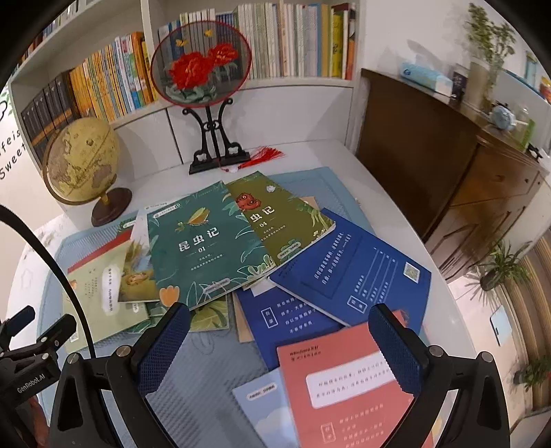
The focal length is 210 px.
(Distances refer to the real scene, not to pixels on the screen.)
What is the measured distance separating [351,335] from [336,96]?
0.54 m

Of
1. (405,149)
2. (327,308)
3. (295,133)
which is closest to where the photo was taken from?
(327,308)

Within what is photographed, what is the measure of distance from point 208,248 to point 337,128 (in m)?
0.48

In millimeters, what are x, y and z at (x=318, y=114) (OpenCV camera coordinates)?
(109, -329, 480)

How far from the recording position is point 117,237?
13.39 inches

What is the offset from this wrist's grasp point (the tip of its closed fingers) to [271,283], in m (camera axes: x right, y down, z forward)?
(-0.008, 0.022, 0.154)

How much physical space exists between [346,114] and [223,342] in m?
0.59

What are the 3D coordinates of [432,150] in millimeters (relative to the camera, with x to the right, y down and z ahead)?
(299, -171, 297)

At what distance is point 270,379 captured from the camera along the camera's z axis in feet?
0.67

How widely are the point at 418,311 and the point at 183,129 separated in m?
0.60

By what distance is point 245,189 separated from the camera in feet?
1.34

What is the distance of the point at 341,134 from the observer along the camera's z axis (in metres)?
0.55

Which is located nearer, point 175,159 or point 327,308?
point 327,308

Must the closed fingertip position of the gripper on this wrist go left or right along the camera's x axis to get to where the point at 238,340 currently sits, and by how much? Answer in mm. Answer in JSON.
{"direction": "left", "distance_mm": 48}

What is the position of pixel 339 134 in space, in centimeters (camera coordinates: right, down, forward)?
(18.4, -30.6, 54.5)

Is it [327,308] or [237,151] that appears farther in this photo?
[237,151]

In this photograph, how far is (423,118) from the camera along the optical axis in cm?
28.8

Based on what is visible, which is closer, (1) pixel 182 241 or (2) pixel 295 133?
(1) pixel 182 241

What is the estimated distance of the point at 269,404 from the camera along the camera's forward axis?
184 millimetres

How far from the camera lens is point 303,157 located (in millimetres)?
496

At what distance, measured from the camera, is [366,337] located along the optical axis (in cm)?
22.3

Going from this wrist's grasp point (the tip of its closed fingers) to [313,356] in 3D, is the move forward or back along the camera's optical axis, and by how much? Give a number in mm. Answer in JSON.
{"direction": "forward", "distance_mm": 85}

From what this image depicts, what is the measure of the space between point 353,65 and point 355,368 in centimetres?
64.1

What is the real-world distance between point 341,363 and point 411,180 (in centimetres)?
40.1

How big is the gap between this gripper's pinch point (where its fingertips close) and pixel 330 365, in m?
0.14

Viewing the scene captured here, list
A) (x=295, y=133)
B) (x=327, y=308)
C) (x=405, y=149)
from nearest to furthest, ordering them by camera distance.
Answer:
(x=327, y=308)
(x=405, y=149)
(x=295, y=133)

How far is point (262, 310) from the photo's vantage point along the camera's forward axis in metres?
0.26
